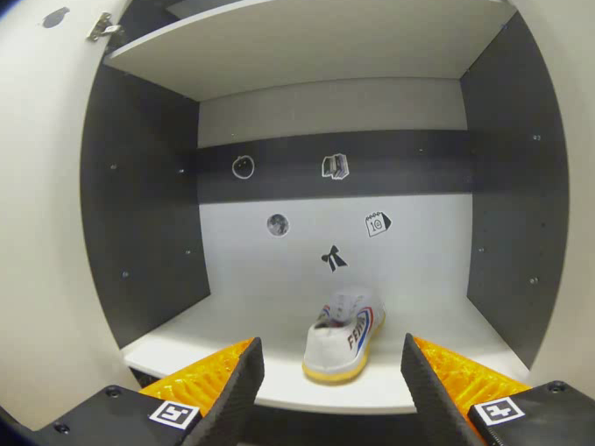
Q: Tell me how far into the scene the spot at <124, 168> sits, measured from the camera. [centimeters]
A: 31.3 cm
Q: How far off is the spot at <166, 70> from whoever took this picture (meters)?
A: 0.314 m
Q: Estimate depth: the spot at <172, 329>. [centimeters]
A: 36.0 cm
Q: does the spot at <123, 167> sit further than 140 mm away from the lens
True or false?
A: true
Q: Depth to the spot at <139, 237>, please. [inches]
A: 13.6 in
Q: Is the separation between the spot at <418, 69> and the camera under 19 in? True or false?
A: true
